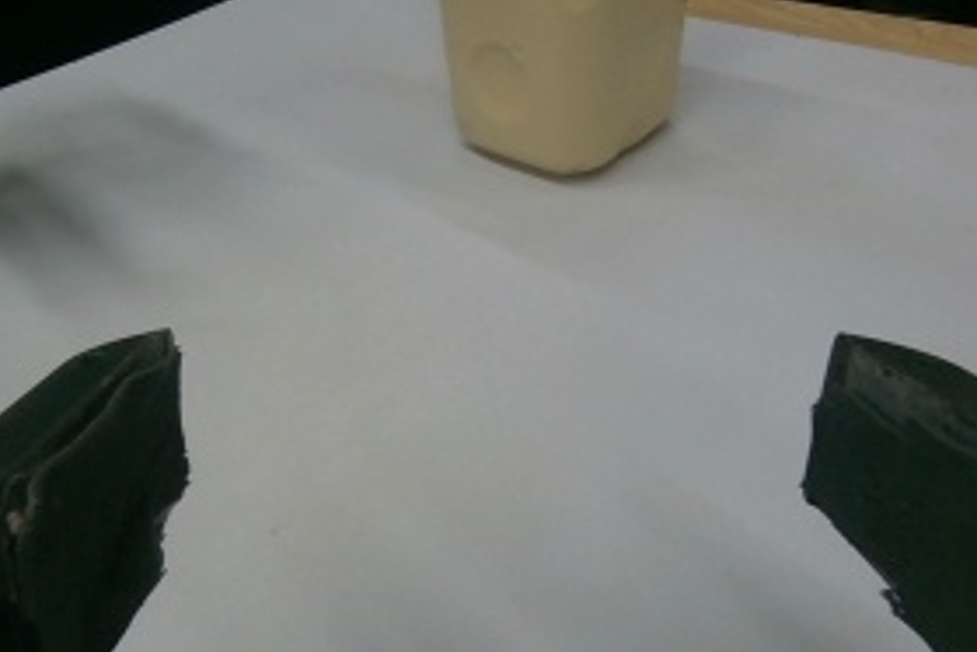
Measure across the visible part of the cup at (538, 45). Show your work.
True size ≈ 9.7 cm
Opposite edges: (444, 45), (678, 45)
Size in the image = 678 − 444 = 234 px
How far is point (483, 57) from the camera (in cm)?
30.9
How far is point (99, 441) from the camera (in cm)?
7.5
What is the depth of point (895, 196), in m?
0.283
